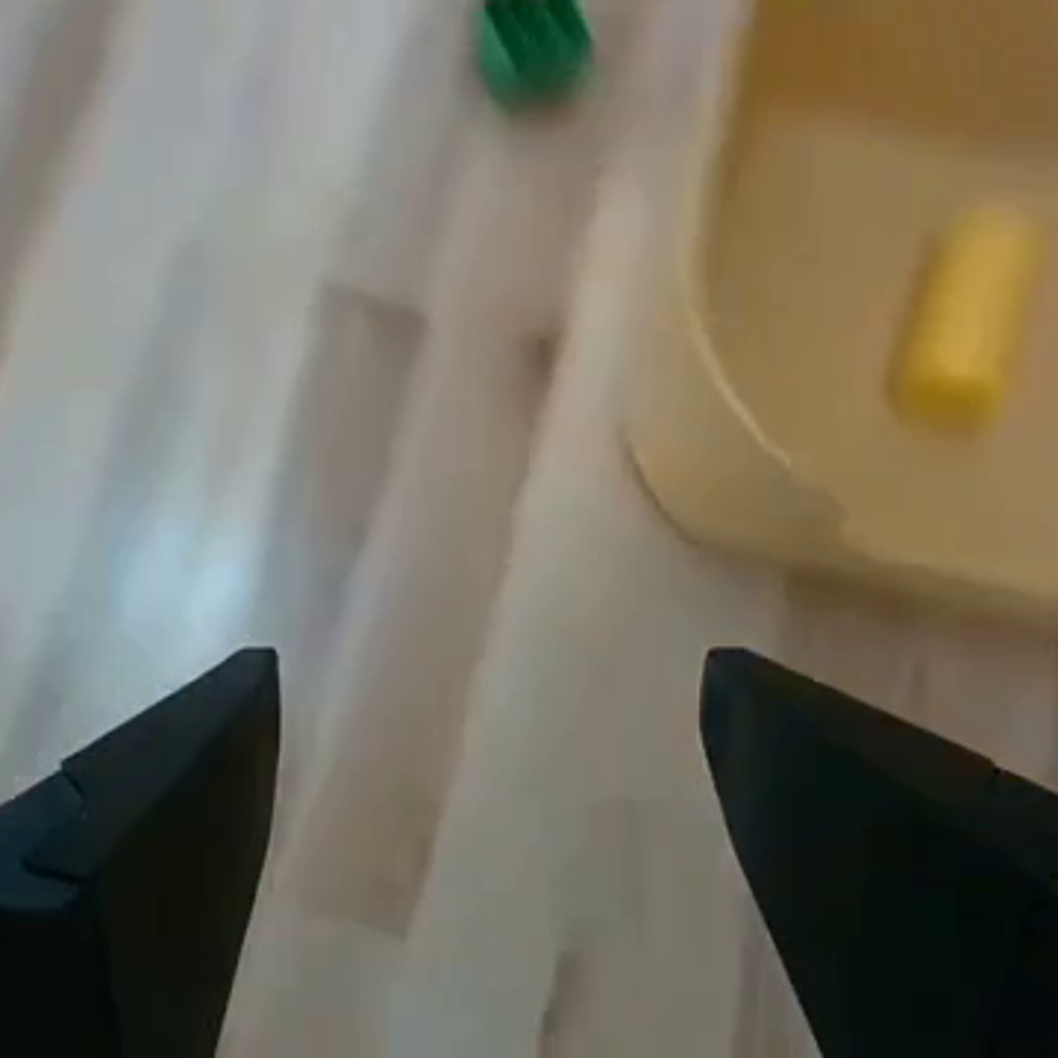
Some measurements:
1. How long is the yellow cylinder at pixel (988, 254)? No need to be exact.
around 75 mm
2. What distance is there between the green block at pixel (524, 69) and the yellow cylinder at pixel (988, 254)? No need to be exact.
around 156 mm
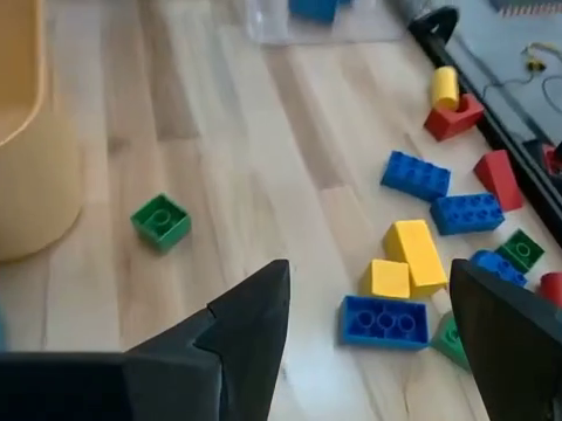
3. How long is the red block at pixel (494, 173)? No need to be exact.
around 64 mm
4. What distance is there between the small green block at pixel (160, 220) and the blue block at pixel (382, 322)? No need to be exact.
around 190 mm
